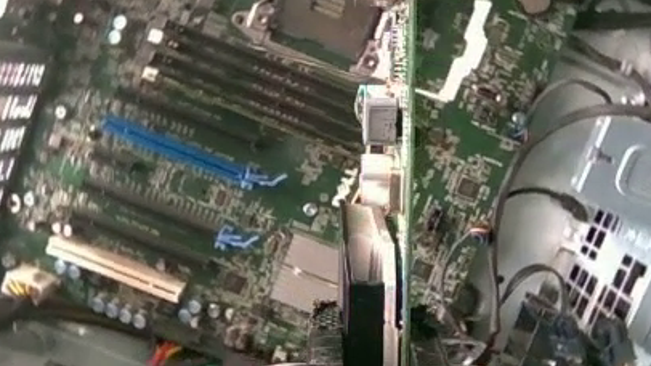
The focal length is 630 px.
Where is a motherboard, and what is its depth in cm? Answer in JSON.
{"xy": [190, 175], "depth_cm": 39.1}
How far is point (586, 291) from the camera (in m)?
0.376
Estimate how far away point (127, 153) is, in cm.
38.9
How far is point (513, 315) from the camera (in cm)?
38.9
